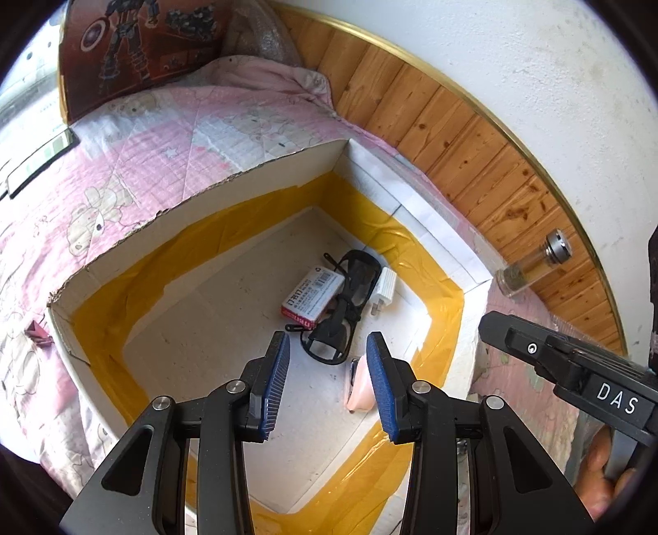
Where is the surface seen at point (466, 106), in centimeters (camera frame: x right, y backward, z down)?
(28.8, -37.9, -34.1)

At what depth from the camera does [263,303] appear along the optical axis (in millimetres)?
253

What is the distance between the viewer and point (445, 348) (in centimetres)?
22.4

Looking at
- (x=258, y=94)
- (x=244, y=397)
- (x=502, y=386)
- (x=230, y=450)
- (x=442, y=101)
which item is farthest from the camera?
(x=258, y=94)

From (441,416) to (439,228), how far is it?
8.61 inches

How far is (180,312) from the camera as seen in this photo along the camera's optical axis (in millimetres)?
213

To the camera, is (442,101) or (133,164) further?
(442,101)

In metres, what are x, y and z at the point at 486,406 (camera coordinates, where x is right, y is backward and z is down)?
(0.052, -0.062, 0.043)

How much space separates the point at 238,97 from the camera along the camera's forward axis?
1.370 ft

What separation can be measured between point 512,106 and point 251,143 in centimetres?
51.6

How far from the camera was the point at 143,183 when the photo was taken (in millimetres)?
258

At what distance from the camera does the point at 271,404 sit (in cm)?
7.7

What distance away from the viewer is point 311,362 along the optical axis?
0.242 metres

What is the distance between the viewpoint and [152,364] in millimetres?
179

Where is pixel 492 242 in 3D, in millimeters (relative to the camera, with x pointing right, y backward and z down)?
(420, -536, -77)

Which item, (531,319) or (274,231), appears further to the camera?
(531,319)

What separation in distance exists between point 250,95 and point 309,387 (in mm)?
551

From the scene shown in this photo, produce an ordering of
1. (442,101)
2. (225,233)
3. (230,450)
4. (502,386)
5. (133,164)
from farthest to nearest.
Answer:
(442,101) → (502,386) → (133,164) → (225,233) → (230,450)

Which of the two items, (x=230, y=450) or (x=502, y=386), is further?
(x=502, y=386)

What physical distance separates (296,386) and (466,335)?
0.551 feet

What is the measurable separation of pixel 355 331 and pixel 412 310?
0.310 feet

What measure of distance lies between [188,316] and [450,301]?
0.289 metres

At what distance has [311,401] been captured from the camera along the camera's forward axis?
8.75 inches
